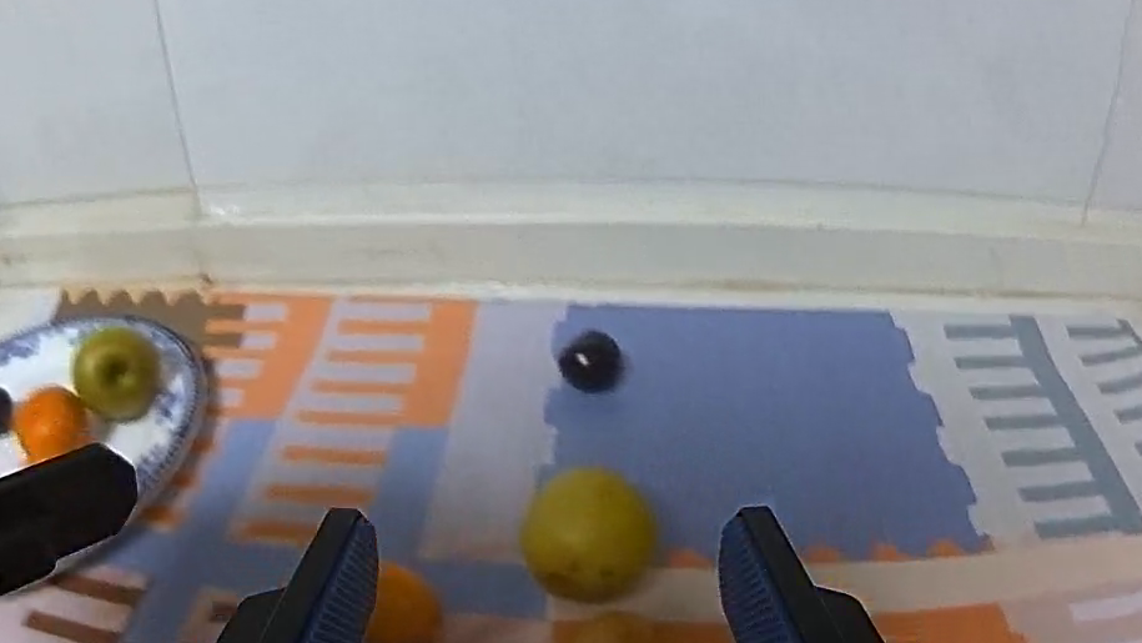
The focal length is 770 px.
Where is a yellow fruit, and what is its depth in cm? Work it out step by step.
Location: (588, 530)
Edge pixels: (540, 584), (634, 489)
Size in the image = √((634 - 540)² + (584 - 489)²) = 134 px
True size ≈ 4.7 cm
Depth = focal length · true size / size in the image = 770 · 4.7 / 134 = 27.0 cm
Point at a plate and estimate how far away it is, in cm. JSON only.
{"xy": [26, 361], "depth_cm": 39.7}
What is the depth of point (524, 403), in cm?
37.3
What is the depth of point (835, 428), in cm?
34.8
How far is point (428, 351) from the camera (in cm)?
40.9
